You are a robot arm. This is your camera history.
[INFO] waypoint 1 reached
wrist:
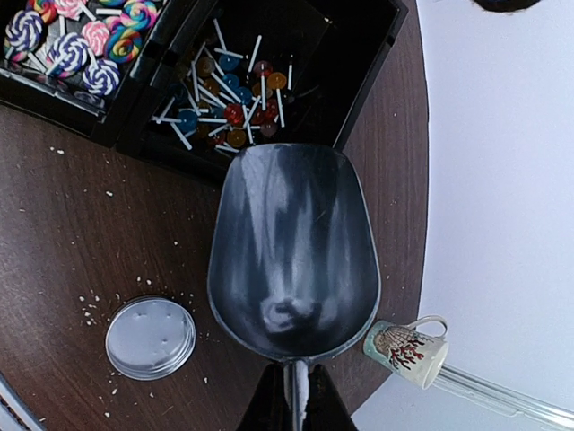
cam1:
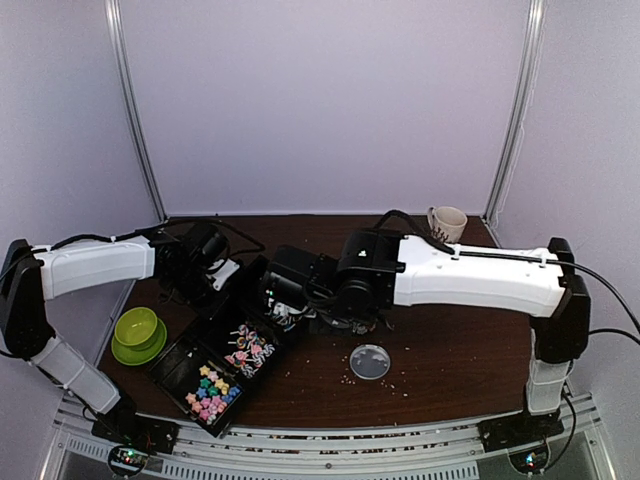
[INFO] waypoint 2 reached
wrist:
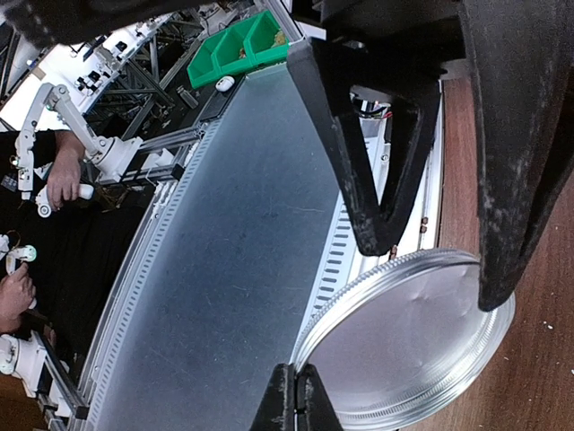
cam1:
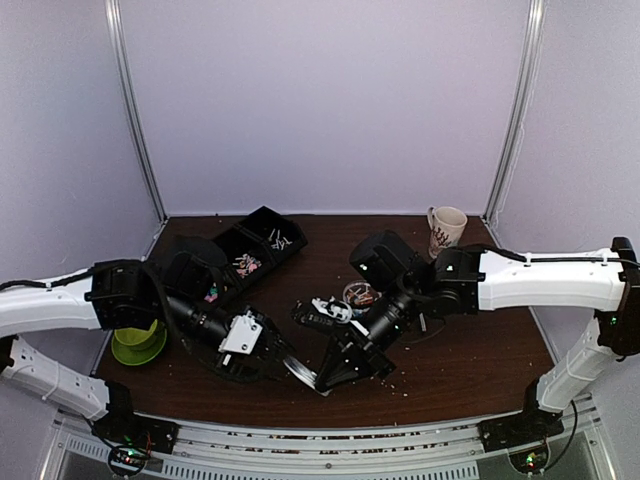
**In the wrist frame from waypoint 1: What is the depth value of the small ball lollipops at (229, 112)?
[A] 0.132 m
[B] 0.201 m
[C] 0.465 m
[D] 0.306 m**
[B] 0.201 m

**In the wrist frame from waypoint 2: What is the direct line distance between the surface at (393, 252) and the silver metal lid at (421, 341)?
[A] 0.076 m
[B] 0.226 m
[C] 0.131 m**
[B] 0.226 m

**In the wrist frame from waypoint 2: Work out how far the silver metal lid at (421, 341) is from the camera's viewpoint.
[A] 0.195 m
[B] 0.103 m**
[B] 0.103 m

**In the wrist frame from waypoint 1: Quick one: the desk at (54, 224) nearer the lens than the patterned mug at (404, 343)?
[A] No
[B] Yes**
[B] Yes

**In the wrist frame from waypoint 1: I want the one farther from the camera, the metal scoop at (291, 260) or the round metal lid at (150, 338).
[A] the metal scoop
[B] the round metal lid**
[B] the round metal lid

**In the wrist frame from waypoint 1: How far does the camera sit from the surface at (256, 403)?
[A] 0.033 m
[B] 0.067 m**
[B] 0.067 m

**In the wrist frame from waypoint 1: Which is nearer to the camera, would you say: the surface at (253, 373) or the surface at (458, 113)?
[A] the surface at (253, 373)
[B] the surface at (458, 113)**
[A] the surface at (253, 373)

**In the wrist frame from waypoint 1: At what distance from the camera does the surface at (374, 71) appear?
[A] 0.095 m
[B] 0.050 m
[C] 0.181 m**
[C] 0.181 m

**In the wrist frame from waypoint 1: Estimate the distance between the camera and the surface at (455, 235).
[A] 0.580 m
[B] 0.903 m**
[A] 0.580 m

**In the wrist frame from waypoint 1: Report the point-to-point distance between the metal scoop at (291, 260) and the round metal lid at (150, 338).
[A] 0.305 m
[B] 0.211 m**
[B] 0.211 m

